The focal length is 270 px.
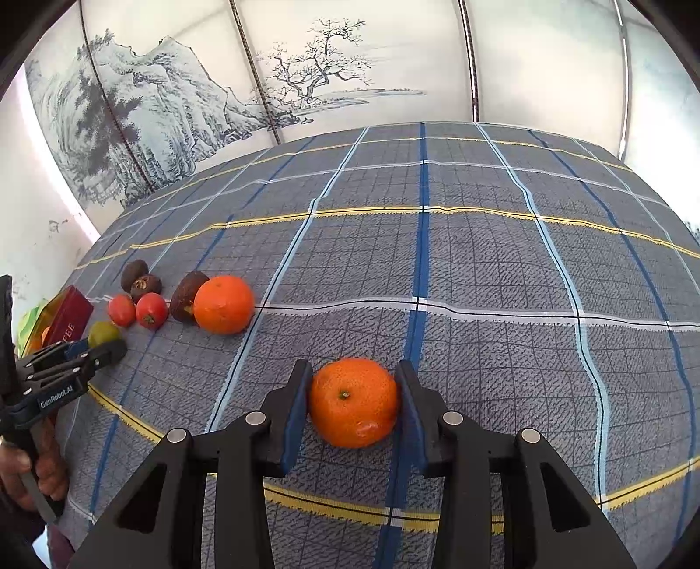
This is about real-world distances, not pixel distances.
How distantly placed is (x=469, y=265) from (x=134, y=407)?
0.263 meters

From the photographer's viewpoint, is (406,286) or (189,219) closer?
(406,286)

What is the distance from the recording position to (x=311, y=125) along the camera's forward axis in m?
0.559

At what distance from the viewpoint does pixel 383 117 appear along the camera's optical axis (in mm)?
515

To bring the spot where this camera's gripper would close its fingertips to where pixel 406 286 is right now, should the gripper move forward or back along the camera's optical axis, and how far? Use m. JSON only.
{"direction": "forward", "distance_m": 0.035}

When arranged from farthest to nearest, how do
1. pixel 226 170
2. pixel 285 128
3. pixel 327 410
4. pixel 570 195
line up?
pixel 285 128 > pixel 226 170 > pixel 570 195 > pixel 327 410

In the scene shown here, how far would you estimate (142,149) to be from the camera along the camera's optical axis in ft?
1.837

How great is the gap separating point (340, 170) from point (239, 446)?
0.320 metres

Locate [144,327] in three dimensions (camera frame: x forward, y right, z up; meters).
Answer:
(0.181, -0.177, -0.026)

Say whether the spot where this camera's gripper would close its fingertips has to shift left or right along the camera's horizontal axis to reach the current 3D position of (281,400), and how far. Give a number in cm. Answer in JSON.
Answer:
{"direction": "left", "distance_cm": 2.5}

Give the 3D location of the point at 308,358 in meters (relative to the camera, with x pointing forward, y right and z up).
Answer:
(0.145, -0.023, -0.034)

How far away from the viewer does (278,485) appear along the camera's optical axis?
10.1cm

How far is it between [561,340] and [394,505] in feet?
0.397

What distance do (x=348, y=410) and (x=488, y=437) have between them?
4.9 cm

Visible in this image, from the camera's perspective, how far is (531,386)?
0.345 ft

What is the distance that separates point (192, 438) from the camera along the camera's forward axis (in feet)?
0.207

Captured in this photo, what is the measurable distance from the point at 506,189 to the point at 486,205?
4.6cm

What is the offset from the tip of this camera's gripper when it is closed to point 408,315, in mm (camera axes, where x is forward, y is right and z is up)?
(21, 32, 26)

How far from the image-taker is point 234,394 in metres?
0.138

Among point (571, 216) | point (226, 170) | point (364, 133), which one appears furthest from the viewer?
point (226, 170)

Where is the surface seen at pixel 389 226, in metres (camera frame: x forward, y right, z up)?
(0.209, 0.031, 0.056)

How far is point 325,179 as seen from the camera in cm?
29.9

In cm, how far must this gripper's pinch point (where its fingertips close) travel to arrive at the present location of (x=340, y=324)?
3.4

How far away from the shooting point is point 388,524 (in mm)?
81

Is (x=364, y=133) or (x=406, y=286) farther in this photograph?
(x=364, y=133)

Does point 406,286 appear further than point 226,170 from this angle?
No

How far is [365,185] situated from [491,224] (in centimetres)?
13.8
